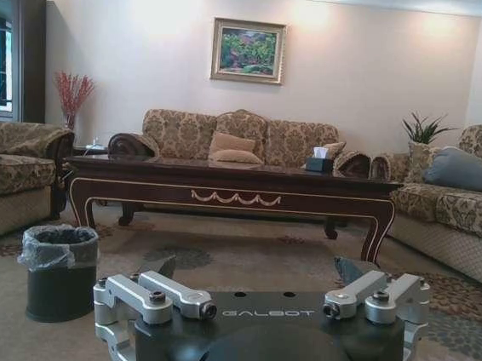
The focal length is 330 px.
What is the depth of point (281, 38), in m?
3.72
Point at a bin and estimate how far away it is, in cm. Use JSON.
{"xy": [60, 255], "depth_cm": 107.7}
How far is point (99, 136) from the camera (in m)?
3.75
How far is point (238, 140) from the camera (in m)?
3.47
